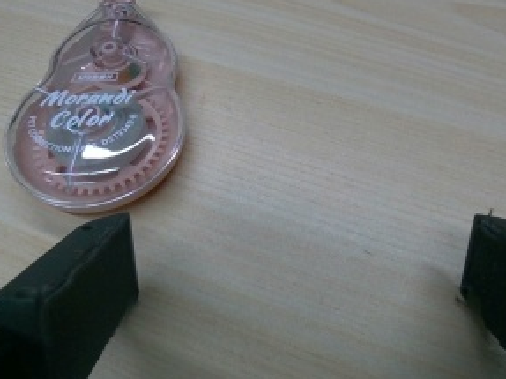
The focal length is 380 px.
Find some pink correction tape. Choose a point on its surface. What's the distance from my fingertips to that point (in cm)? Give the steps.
Where the fingertips would meet: pixel (294, 228), depth ≈ 11.2 cm
Pink correction tape: pixel (101, 127), depth ≈ 11.0 cm
Ahead = object depth − fingertip depth = 11.0 − 11.2 = -0.2 cm
Right of the fingertips ≈ -5.6 cm
Down from the fingertips ≈ -2.9 cm
Straight-line distance = √(ahead² + right² + down²) = √((-0.2)² + (-5.6)² + (-2.9)²) = 6.3 cm
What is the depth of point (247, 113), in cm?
13.3
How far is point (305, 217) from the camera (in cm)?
11.4
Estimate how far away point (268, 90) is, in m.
0.137
